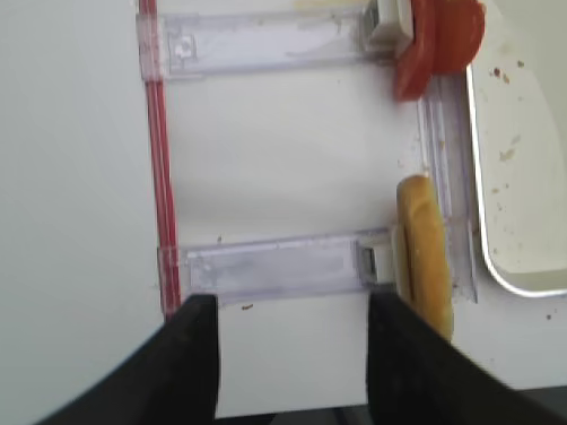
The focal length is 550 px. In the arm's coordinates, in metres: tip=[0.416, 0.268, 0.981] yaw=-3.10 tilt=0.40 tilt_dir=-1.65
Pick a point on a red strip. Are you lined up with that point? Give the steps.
Red strip: pixel (169, 243)
Going straight down, the gripper lands at: (271, 261)
Gap right in the picture ≈ -0.061 m
Gap up in the picture ≈ 0.012 m
Picture right, in the arm's axes = (cos(yaw), sin(yaw)) = (cos(-3.10), sin(-3.10)) = (-0.999, -0.042)
Picture up, in the arm's axes = (-sin(yaw), cos(yaw)) = (0.042, -0.999)
Move = gap right × picture right + gap up × picture up = -0.061 × (-0.999, -0.042) + 0.012 × (0.042, -0.999) = (0.061, -0.009) m
New position = tip + move = (0.416, 0.268) + (0.061, -0.009) = (0.477, 0.259) m
Length of the move = √(0.061² + (-0.009)²) = 0.062 m
Lined up (within 0.02 m)? 0.062 ≥ 0.02, so no
